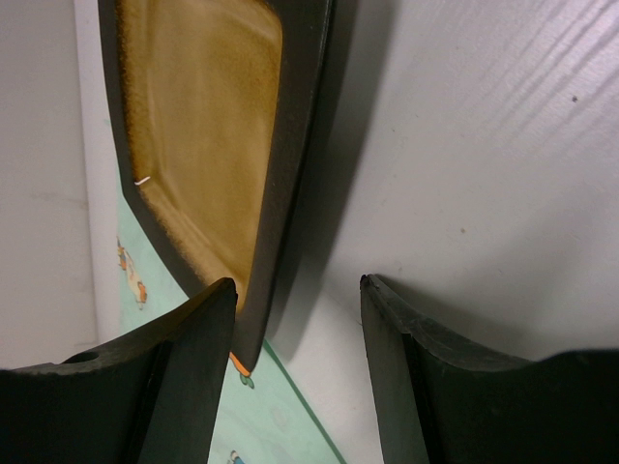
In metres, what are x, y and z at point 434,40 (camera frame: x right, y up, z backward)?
(0.035, 0.055, -0.108)

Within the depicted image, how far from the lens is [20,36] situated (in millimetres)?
348

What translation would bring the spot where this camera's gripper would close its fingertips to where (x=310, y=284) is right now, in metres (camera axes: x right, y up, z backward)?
(0.005, -0.005, -0.034)

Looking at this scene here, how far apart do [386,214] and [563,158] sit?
0.058 m

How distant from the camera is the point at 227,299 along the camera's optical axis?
0.132 m

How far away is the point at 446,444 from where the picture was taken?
0.201ft

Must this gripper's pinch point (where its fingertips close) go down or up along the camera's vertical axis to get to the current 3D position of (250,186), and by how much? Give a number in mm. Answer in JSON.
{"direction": "up", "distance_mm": 43}

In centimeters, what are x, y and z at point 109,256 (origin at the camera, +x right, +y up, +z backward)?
(-28.3, -3.1, -53.3)

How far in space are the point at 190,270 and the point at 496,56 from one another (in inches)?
7.83

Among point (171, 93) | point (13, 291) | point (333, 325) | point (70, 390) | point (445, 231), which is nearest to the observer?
point (70, 390)

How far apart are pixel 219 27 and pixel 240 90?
0.029 m

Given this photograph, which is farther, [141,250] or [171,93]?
[141,250]

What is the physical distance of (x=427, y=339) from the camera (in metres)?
0.083

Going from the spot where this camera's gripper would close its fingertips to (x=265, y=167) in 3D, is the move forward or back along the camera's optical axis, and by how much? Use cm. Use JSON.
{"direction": "forward", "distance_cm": 2.0}

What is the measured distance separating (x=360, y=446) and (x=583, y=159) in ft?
0.529

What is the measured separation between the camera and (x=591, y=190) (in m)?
0.089

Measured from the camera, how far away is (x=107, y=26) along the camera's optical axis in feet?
0.752

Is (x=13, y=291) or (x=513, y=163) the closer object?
(x=513, y=163)

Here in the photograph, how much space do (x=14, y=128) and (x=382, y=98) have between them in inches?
17.74

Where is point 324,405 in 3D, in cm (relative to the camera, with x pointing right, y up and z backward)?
(0.7, -9.0, -20.1)

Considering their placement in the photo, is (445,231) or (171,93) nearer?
(445,231)

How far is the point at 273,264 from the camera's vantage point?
0.161 metres

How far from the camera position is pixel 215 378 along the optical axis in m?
0.116

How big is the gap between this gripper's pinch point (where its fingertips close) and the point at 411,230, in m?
0.048

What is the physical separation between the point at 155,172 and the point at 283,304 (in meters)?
0.142

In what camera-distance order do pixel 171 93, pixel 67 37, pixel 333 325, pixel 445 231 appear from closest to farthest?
pixel 445 231
pixel 333 325
pixel 171 93
pixel 67 37

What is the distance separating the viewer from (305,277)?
185 millimetres
